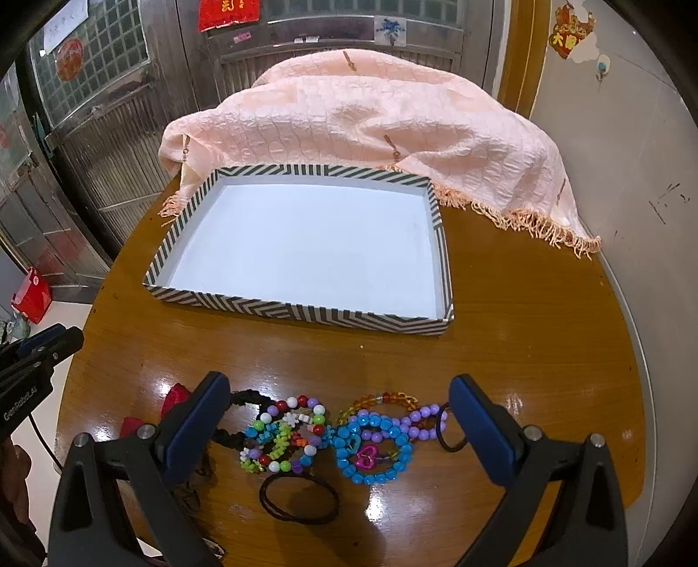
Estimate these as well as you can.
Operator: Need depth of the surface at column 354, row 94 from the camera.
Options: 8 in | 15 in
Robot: 15 in
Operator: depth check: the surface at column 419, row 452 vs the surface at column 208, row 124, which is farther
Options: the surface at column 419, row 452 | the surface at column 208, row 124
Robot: the surface at column 208, row 124
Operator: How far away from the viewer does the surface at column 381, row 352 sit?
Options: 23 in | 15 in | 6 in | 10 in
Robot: 10 in
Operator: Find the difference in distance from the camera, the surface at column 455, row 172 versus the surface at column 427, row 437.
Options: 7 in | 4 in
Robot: 7 in
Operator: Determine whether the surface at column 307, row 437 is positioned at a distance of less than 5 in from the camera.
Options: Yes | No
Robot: No
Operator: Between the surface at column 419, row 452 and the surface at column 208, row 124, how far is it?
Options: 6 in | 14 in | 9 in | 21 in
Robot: 21 in
